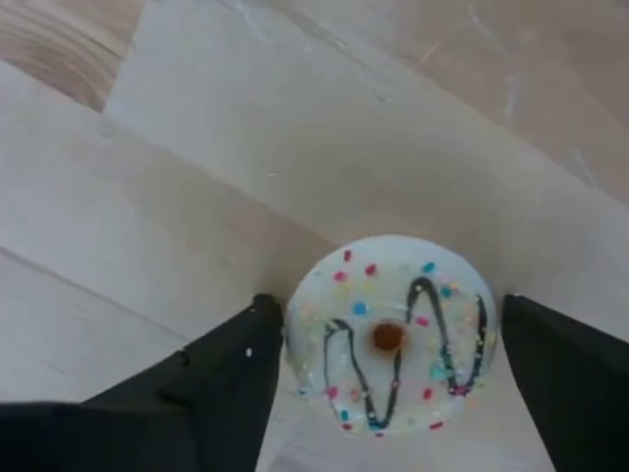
Relative to the camera, the small white donut at pixel (x=388, y=348) sits at a depth of 9cm.
Seen from the camera, point (x=277, y=438) lies at a depth of 12cm.
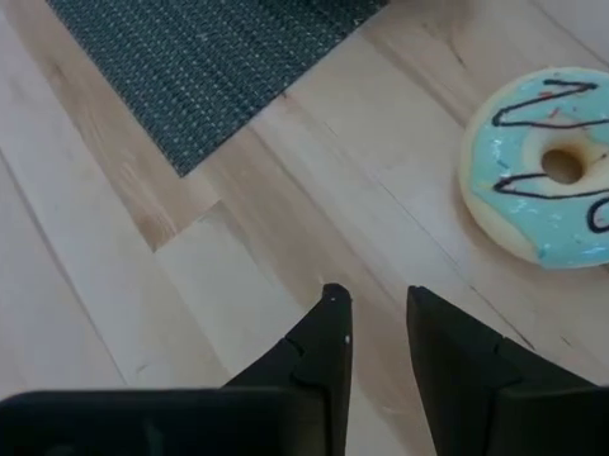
Relative to the camera, the wooden tabletop at pixel (x=86, y=291) sits at a depth of 21cm.
Seen from the camera, point (x=105, y=310) lies at a depth of 21cm.
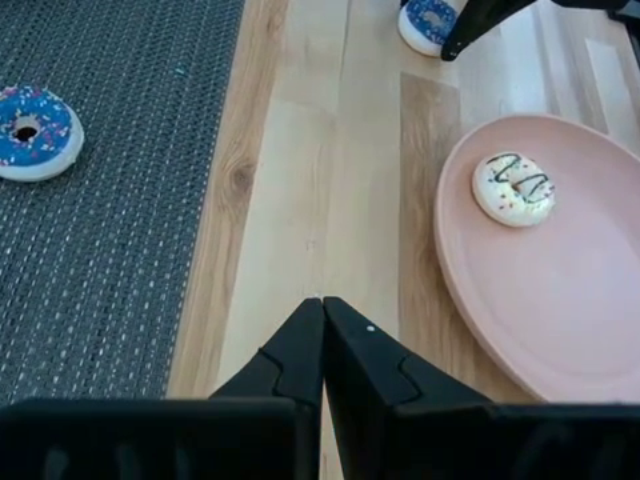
Relative to the camera, the tan donut at pixel (x=519, y=188) sits at a depth of 28cm.
Seen from the camera, point (x=528, y=198) lies at a depth of 28cm.
